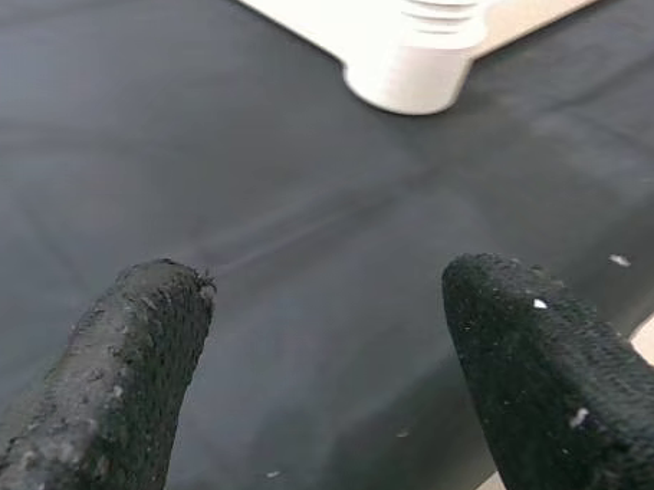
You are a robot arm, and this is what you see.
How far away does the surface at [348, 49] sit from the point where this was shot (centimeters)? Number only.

30.3

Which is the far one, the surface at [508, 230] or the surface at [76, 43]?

surface at [76, 43]

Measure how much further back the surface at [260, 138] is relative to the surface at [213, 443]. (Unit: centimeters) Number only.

10.2

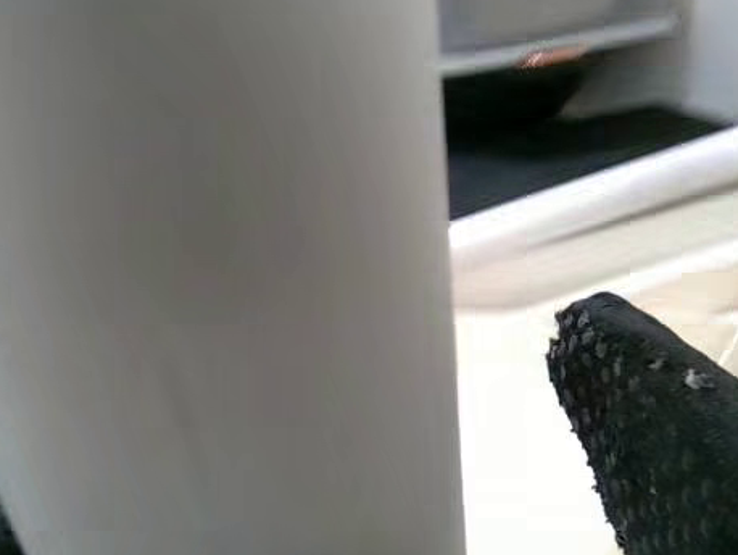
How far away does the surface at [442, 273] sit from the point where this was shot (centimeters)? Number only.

6.4

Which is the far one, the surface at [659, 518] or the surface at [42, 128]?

surface at [659, 518]

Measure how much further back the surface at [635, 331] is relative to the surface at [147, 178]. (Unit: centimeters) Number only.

3.5

